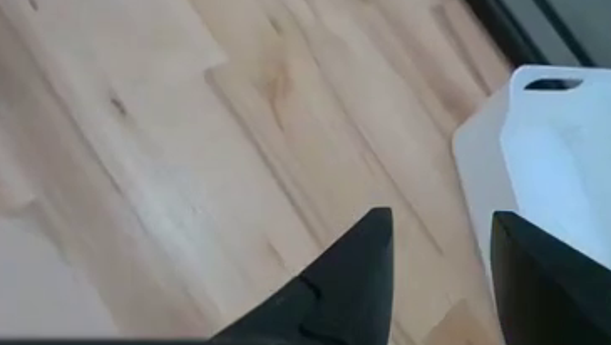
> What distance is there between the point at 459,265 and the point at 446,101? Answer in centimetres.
Approximately 12.8 centimetres.
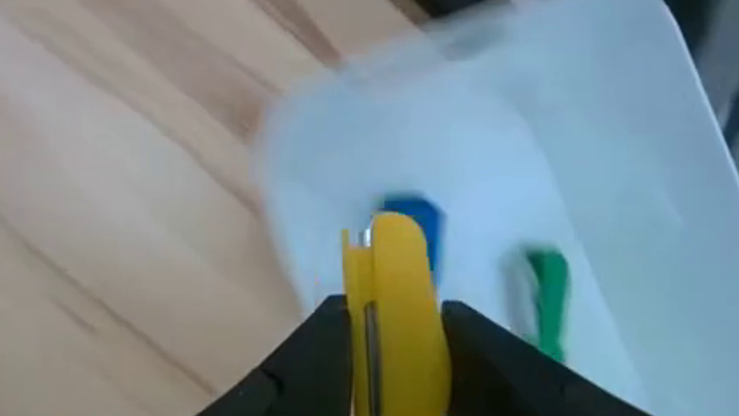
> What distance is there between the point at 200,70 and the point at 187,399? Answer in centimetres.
Approximately 12.6 centimetres.
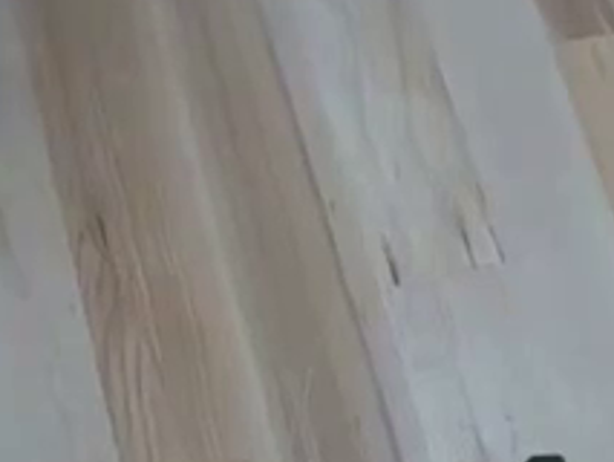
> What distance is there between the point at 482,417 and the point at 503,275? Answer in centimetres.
Approximately 5.0 centimetres.
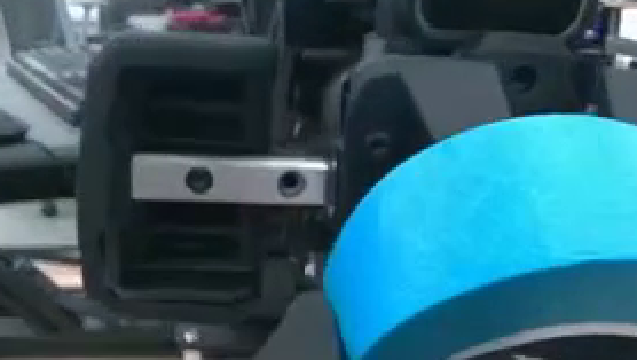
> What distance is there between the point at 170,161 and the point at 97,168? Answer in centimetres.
Approximately 1.6 centimetres.
